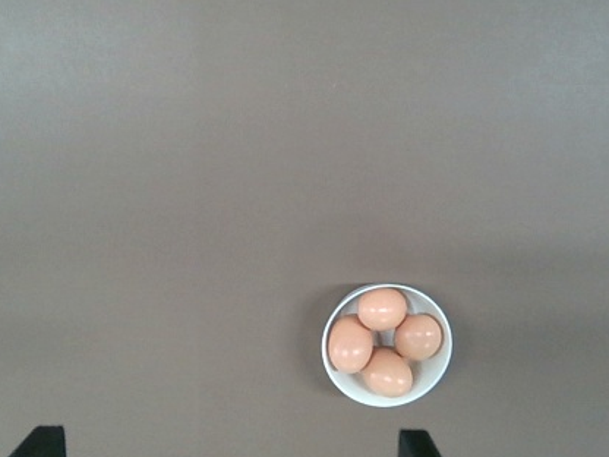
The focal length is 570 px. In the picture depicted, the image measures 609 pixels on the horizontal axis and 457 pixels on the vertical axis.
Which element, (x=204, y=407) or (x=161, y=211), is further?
(x=204, y=407)

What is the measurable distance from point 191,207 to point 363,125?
180mm

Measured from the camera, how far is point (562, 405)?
0.59 metres

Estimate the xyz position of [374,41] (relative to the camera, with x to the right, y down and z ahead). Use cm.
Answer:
(6.2, -16.9, 51.9)

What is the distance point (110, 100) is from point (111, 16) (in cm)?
7.4

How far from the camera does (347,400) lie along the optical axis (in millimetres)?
579

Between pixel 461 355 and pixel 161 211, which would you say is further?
pixel 461 355

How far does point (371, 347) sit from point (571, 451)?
10.25 inches

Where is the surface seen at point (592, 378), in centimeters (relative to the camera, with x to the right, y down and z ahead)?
(29.1, 15.2, 58.5)

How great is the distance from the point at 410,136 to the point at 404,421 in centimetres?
28.8

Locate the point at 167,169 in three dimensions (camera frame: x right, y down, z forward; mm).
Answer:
(-130, -56, 531)

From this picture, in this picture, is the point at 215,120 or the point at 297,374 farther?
the point at 297,374

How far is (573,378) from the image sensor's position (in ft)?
1.92

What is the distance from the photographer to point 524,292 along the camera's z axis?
56.6cm

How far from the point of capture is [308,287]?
557 mm

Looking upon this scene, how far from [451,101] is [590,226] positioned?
18.3 cm

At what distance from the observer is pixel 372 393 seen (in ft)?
1.76

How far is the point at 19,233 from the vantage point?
0.54m

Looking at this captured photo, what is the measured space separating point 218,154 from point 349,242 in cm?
15.0

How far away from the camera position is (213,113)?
0.52 meters

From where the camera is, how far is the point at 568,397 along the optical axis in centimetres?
58.7
